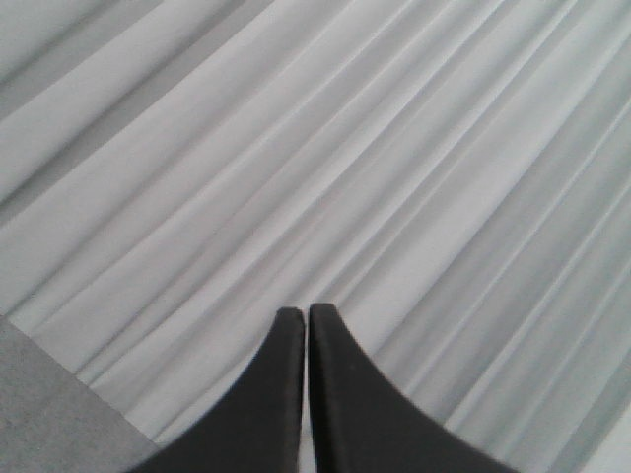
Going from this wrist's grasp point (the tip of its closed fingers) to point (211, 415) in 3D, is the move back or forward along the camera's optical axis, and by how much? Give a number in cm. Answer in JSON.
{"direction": "back", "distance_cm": 4.7}

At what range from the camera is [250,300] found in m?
0.838

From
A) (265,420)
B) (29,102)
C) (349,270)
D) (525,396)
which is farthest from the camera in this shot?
(525,396)

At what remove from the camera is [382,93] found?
860 millimetres

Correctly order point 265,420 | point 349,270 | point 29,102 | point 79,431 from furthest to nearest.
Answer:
point 349,270 > point 29,102 > point 79,431 > point 265,420

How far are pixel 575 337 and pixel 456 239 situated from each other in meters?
0.326

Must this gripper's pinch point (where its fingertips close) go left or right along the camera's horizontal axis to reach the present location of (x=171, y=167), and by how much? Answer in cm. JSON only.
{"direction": "left", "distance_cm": 21.1}

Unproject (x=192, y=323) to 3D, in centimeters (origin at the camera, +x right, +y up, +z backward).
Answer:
(-17.9, -17.5, -79.9)

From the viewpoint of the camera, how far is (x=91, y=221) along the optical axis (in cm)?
76.1

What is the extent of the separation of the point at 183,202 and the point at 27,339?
0.310 meters

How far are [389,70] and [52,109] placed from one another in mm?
548

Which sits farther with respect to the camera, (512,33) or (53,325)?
(512,33)

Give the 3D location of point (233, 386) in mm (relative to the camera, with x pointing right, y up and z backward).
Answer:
(-12, -28, -82)

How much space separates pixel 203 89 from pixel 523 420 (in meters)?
0.850

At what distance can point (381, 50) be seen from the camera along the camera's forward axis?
859 millimetres

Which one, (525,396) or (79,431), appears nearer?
(79,431)

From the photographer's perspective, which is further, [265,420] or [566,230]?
[566,230]

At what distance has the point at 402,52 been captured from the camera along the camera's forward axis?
34.21 inches

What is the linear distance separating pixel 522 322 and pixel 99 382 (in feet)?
2.484

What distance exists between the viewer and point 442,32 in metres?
0.889

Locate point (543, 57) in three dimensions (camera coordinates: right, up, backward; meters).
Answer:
(0.455, 0.301, -0.936)

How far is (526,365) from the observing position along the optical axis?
949 millimetres

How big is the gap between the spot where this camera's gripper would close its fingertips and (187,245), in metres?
0.709

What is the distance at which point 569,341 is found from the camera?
38.12 inches

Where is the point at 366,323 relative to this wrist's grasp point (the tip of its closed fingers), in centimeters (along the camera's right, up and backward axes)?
(11.4, -16.4, -76.7)

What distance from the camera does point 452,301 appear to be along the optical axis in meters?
0.911

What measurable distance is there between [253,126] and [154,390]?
45.9 cm
